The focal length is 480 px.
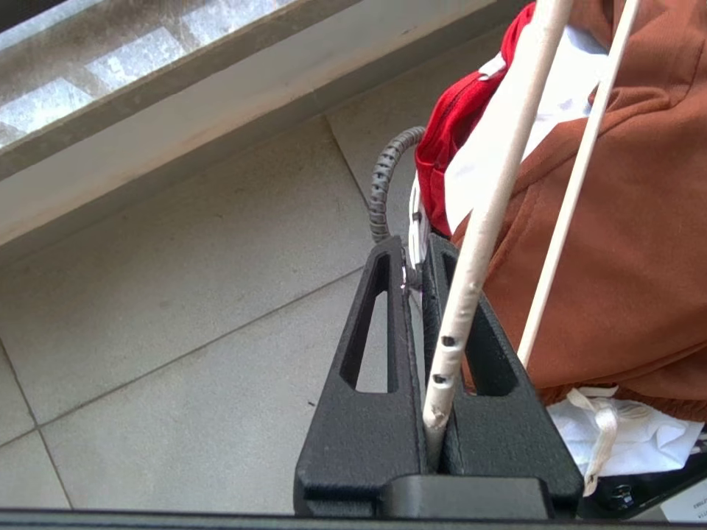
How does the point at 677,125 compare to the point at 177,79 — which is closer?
the point at 677,125

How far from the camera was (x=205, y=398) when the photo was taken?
72.1cm

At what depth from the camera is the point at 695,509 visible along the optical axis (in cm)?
42.1

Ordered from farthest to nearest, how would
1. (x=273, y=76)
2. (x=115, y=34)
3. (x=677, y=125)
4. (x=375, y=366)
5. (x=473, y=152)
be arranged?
(x=375, y=366) → (x=273, y=76) → (x=115, y=34) → (x=473, y=152) → (x=677, y=125)

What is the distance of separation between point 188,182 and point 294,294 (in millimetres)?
233

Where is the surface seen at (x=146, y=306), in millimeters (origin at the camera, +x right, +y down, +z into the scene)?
(-311, 62, 733)

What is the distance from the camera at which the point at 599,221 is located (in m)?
0.256

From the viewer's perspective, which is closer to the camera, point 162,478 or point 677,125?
point 677,125

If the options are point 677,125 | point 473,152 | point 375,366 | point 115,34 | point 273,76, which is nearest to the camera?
point 677,125

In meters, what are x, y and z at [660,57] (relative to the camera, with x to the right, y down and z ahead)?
(0.168, -0.114, 0.257)

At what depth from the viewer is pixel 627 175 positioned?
0.244m

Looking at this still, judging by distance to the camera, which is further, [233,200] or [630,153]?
[233,200]

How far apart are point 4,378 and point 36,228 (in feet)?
0.815

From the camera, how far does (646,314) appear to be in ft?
0.846

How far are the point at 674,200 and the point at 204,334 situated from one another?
0.635m

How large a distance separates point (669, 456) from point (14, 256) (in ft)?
2.757

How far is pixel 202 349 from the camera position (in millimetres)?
725

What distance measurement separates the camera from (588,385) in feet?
1.031

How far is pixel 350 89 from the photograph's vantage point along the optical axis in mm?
701

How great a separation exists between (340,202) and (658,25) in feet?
1.630

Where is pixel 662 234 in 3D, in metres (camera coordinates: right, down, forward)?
(0.163, -0.016, 0.247)

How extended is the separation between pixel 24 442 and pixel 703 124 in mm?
907

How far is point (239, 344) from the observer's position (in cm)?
72.1
